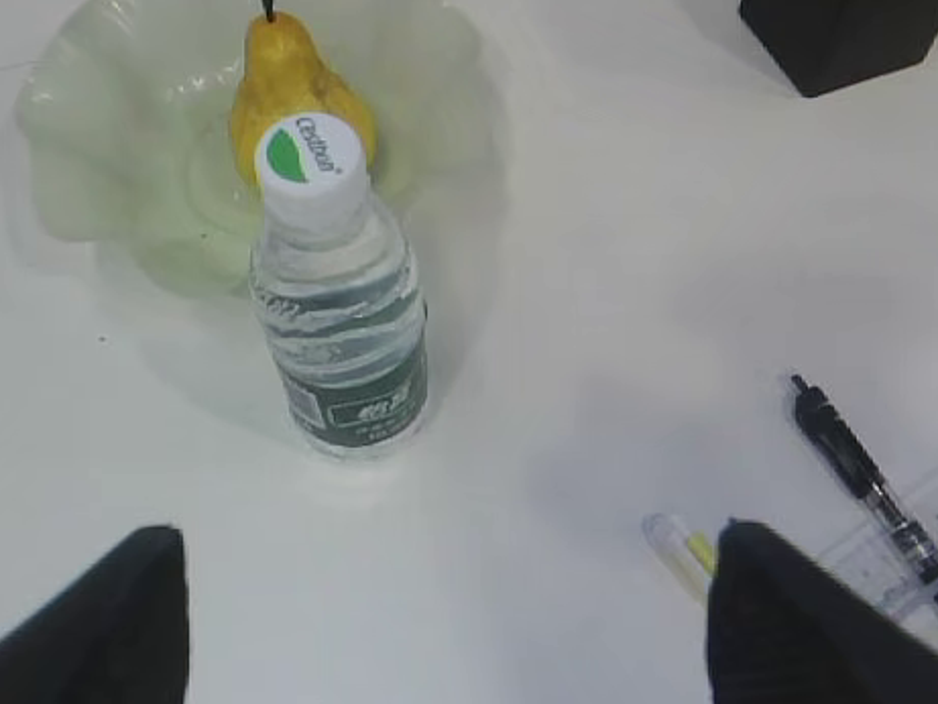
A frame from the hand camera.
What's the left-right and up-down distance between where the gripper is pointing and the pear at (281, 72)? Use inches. 2.7 inches left and 0.9 inches up.
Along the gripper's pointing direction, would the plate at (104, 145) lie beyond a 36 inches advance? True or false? false
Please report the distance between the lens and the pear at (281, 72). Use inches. Approximately 17.3 inches.
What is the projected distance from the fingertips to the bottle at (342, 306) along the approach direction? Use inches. Roughly 8.0 inches ahead of the tips.
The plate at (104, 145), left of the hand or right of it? It's left for the plate at (104, 145).
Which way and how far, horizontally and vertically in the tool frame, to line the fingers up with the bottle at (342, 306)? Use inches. It's 1.2 inches left and 1.4 inches down in the gripper's frame.
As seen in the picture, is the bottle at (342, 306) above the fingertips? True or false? True.
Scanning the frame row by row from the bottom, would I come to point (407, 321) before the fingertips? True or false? False.
